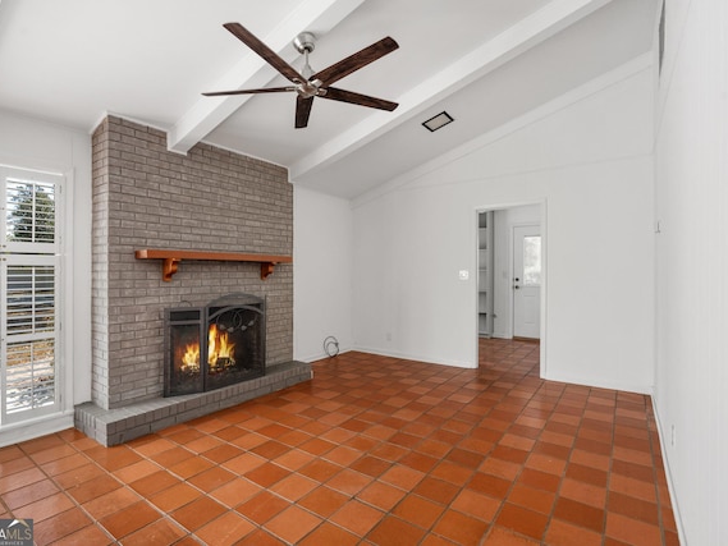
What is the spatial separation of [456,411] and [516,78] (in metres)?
3.32

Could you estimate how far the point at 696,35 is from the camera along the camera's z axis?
1.65 meters

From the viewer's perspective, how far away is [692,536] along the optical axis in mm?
1690

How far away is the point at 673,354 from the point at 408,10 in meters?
2.93

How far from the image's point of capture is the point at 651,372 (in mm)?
4060

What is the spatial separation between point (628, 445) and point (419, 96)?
344 centimetres

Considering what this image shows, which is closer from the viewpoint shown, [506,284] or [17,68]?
[17,68]

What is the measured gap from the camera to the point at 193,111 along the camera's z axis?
3.38 meters

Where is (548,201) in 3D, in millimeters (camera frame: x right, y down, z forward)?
(2167, -843, 4632)

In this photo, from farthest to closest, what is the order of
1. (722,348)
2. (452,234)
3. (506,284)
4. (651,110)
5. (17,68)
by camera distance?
1. (506,284)
2. (452,234)
3. (651,110)
4. (17,68)
5. (722,348)

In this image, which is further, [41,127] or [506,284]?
[506,284]

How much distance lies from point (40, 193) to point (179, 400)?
2.06m

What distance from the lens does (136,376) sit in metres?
3.41

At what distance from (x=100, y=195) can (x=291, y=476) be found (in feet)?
9.14

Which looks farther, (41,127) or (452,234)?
(452,234)

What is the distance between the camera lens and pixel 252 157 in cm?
458

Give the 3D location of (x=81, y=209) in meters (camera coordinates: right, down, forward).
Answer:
(-2.45, -0.55, 3.37)

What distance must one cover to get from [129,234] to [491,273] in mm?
6087

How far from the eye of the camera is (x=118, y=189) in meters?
3.31

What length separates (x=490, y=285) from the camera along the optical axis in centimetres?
749

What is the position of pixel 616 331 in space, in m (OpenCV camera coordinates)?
(2.71, 0.63, 4.24)

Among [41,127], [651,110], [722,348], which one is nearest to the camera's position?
[722,348]

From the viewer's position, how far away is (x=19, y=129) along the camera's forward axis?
10.1ft
